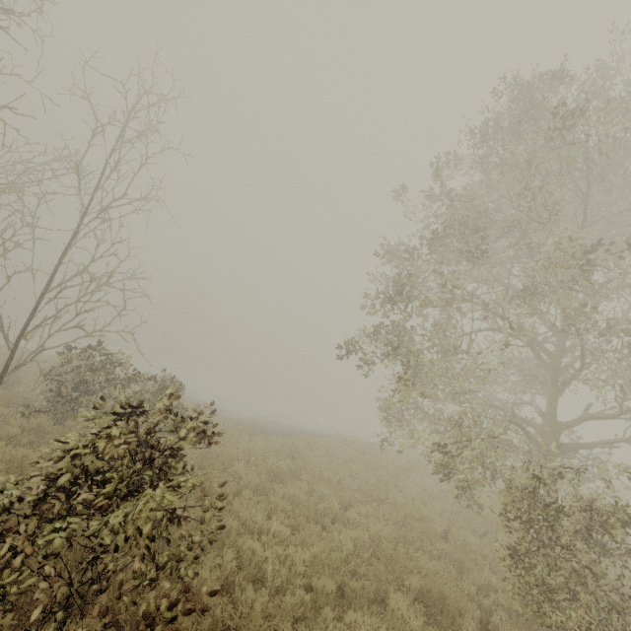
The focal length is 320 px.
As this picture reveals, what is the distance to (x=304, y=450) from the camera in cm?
1336

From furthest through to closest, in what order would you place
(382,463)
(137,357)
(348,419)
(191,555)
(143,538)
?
(137,357) > (348,419) > (382,463) > (191,555) > (143,538)

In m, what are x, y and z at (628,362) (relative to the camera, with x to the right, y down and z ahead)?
(6.87, 1.03, 6.93)

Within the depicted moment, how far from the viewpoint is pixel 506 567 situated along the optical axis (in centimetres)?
489

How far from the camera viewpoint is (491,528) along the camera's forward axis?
981cm

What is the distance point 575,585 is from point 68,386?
1251 centimetres

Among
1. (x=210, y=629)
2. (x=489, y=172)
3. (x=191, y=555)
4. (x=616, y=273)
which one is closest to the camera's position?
(x=191, y=555)

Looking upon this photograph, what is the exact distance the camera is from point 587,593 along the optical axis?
190 inches

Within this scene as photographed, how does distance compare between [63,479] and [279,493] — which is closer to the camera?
[63,479]

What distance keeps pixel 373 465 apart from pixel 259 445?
5418 mm

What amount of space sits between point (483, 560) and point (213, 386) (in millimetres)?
28739

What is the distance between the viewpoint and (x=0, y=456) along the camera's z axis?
6461 mm

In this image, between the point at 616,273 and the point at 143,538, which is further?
the point at 616,273

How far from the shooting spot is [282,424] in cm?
2022

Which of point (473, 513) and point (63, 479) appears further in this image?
point (473, 513)

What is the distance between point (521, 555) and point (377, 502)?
5132 millimetres

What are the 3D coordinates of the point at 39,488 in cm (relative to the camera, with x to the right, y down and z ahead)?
(-354, 222, 405)

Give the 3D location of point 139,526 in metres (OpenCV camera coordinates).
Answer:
(-1.97, 2.36, 3.52)

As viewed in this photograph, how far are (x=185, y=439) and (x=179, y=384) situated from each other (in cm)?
699

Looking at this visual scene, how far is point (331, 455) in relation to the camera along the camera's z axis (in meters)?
13.8

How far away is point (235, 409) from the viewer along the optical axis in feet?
70.5

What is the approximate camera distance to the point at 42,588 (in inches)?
122
